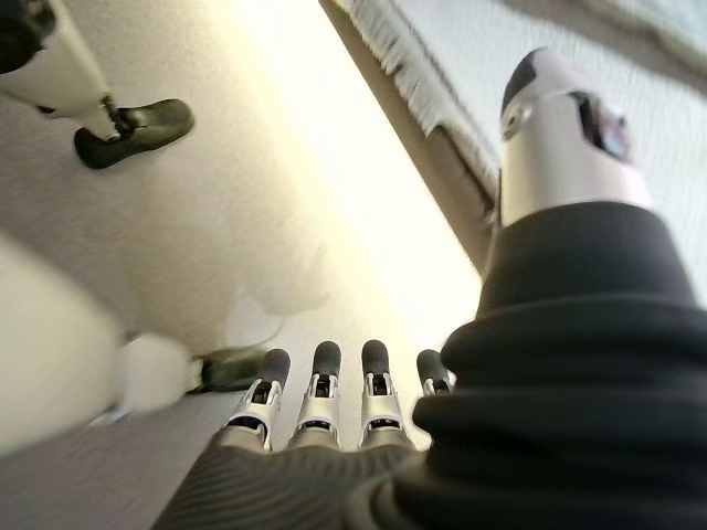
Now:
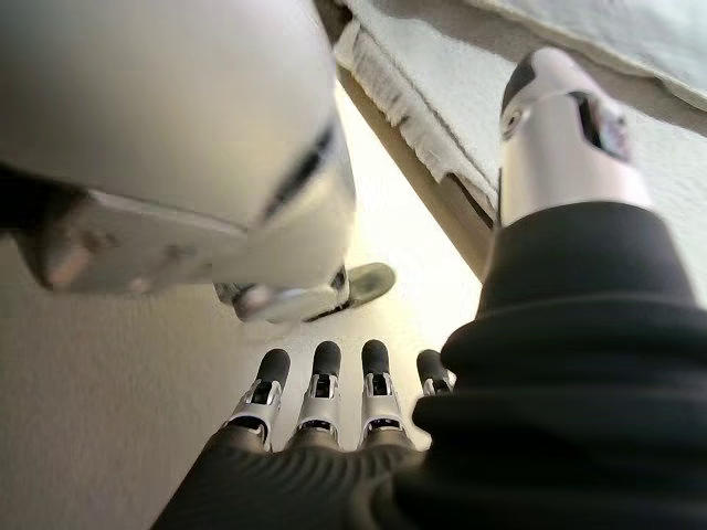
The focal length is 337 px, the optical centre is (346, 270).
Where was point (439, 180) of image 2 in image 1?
[428, 133]
